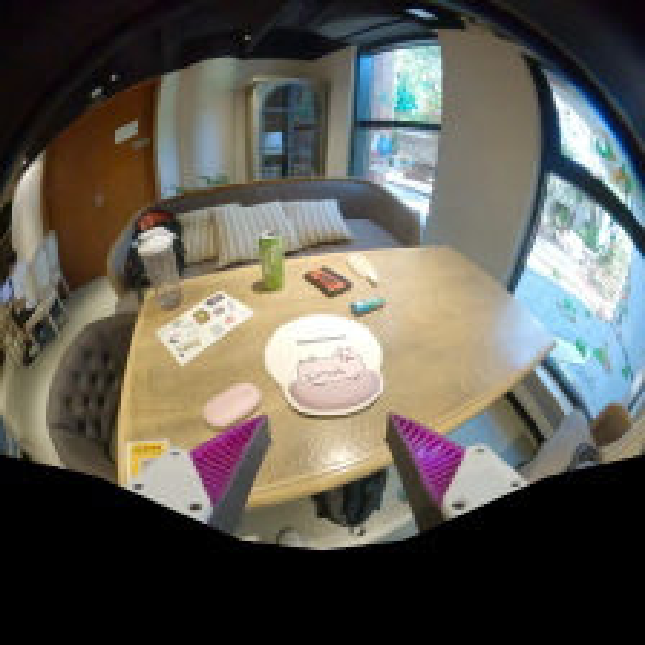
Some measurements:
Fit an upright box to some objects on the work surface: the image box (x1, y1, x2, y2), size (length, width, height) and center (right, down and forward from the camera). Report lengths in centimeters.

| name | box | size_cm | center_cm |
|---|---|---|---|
| white cat mouse pad | [265, 314, 383, 415] | [24.3, 21.9, 1.7] | [1.0, 6.7, 47.8] |

